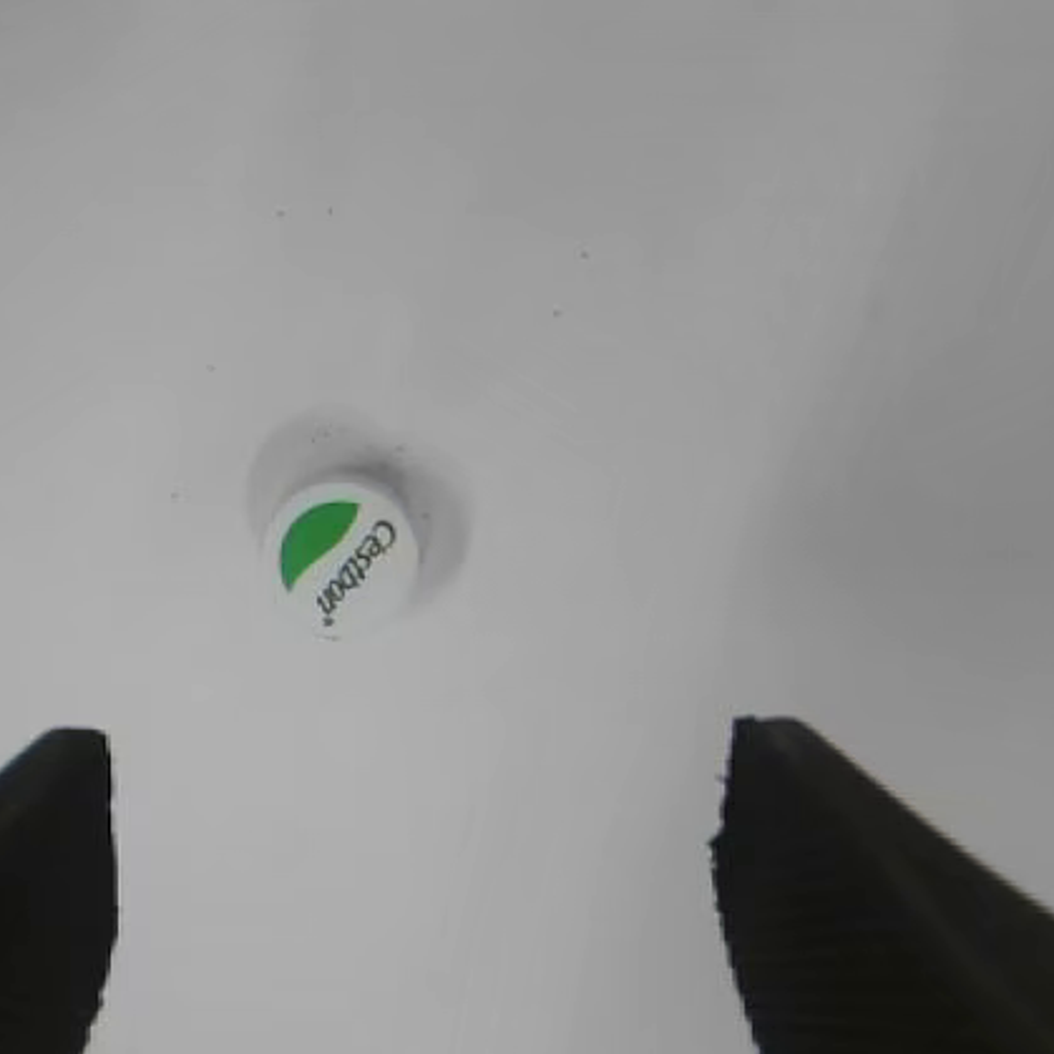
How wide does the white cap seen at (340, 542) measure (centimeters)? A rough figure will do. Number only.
3
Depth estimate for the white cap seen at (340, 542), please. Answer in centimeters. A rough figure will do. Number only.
23
